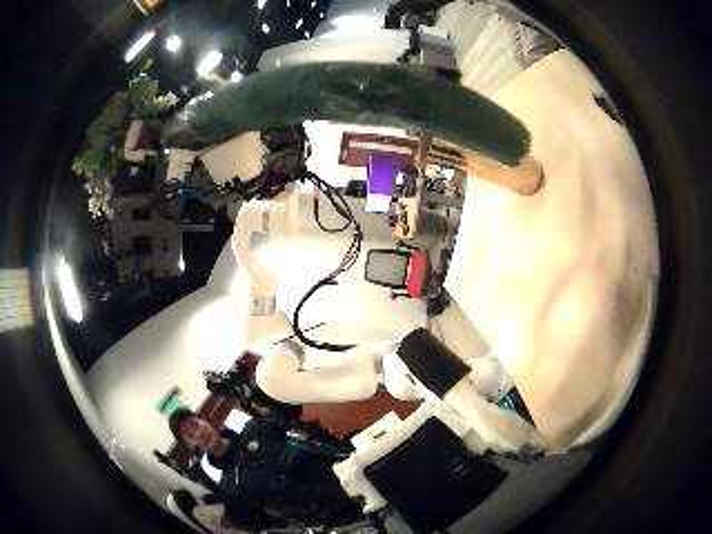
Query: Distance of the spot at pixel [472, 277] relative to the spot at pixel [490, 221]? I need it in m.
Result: 0.187 m.
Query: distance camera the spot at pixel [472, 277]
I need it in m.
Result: 0.480 m.
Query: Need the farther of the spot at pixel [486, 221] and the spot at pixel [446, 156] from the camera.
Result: The spot at pixel [486, 221].
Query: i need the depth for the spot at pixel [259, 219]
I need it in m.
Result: 0.333 m.
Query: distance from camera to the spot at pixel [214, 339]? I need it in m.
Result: 1.385 m.
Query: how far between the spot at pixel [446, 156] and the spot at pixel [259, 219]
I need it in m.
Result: 0.401 m.
